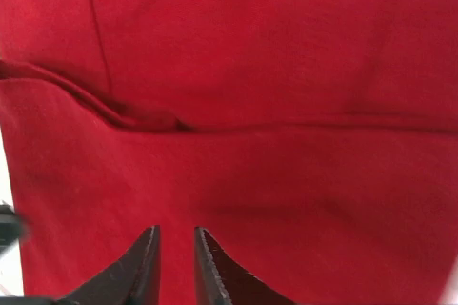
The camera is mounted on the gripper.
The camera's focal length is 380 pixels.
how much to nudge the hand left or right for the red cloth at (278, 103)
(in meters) Right: 0.044 meters.
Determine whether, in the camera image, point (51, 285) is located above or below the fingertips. Below.
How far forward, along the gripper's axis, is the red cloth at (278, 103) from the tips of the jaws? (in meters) 0.049 meters.
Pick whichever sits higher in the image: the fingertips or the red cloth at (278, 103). The red cloth at (278, 103).
